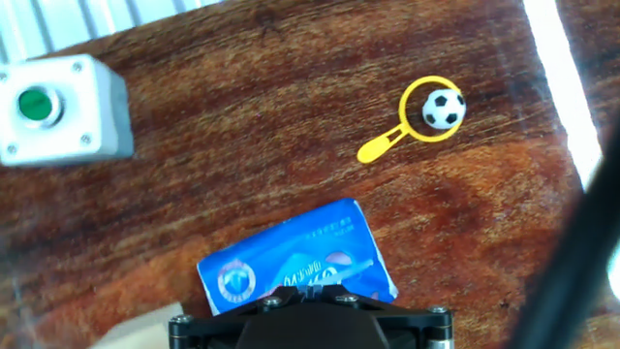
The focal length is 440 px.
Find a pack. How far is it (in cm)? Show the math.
Position in the image: (290, 262)
Edge pixels: (212, 309), (376, 246)
Apparent span = √((376 - 212)² + (309 - 246)²) = 176 px
Real span ≈ 14.1 cm
Depth = focal length · real span / apparent span = 440 · 14.1 / 176 = 35.2 cm
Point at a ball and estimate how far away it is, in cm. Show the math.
Position in the image: (446, 110)
Edge pixels: (434, 128), (453, 90)
Apparent span = √((453 - 434)² + (128 - 90)²) = 42 px
Real span ≈ 3.6 cm
Depth = focal length · real span / apparent span = 440 · 3.6 / 42 = 37.7 cm
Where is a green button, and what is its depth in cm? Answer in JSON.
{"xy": [34, 104], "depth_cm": 31.1}
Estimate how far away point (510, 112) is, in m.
0.417
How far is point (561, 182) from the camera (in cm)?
41.9
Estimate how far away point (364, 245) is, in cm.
36.0
